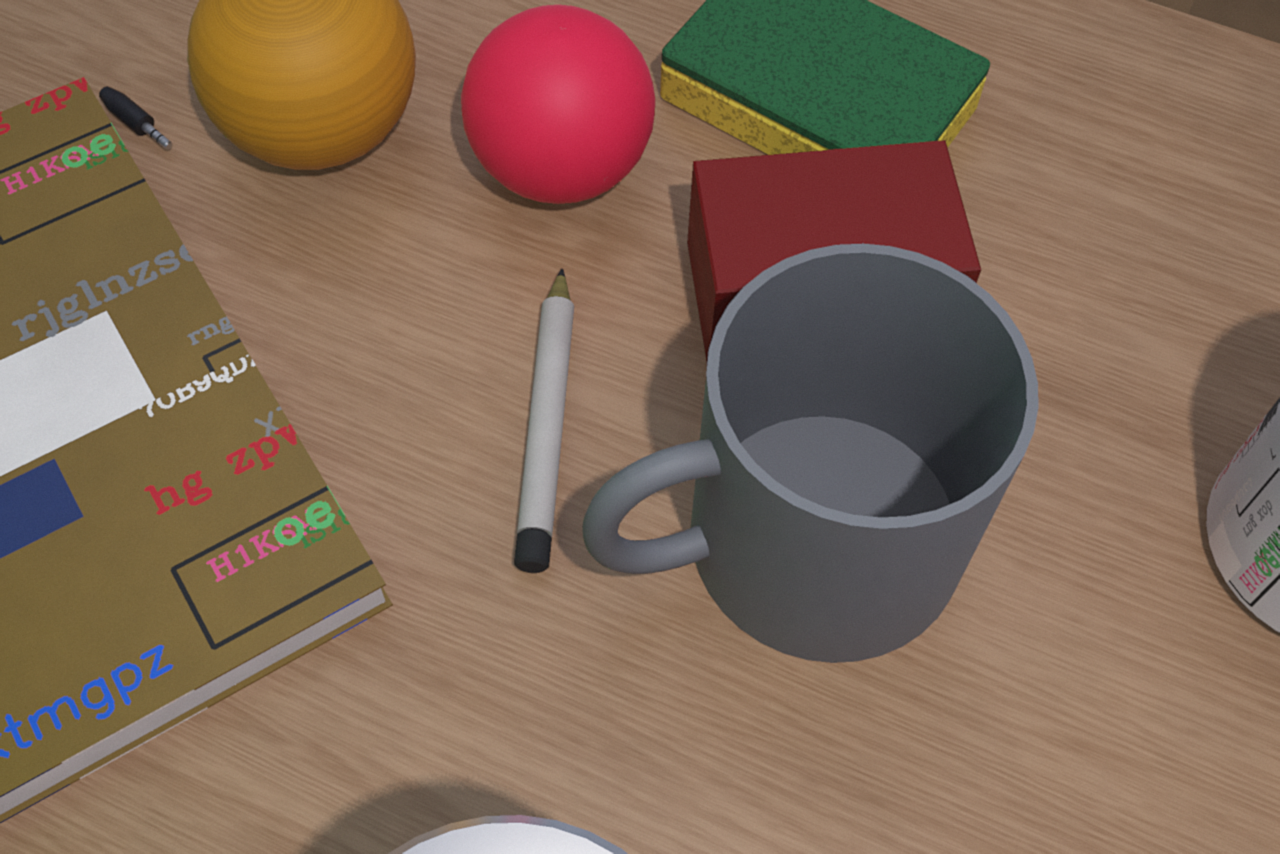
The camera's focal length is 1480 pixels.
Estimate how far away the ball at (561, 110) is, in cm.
48.6
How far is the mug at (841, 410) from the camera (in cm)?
44.5
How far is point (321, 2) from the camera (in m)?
0.48
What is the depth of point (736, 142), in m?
0.55
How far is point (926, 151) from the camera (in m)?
0.49
